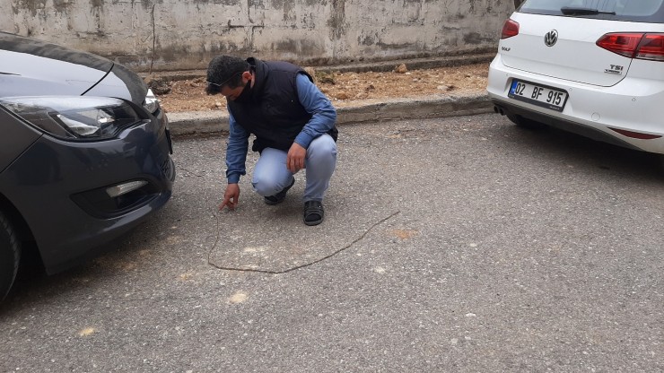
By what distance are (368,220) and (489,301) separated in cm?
106

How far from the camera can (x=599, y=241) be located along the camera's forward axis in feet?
11.5

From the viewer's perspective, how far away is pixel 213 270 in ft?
10.4

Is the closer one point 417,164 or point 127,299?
point 127,299

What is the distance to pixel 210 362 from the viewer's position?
2465 mm

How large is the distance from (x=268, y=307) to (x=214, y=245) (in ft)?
2.40

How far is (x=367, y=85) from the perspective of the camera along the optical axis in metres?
6.45

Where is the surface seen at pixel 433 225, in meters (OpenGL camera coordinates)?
(0.62, -0.24, -3.66)

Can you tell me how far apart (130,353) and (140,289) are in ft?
1.71

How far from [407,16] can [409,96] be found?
153 centimetres

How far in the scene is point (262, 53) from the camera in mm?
6637

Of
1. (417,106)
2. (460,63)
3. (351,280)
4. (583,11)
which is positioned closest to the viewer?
(351,280)

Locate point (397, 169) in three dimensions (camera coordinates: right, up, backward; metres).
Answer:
(0.50, 0.13, -4.59)

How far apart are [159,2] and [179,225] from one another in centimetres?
333

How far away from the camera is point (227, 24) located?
6.38m

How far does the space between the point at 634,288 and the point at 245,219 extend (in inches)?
87.1

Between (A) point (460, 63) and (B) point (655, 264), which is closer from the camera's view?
(B) point (655, 264)

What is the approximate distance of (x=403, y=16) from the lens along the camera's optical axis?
279 inches

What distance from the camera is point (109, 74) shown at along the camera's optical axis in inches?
128

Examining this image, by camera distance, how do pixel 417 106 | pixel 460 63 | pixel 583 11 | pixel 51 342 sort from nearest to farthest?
pixel 51 342
pixel 583 11
pixel 417 106
pixel 460 63

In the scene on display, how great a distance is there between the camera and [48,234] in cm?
271

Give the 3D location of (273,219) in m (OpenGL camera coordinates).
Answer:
(-0.37, -0.21, -3.76)

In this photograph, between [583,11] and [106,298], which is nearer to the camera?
[106,298]
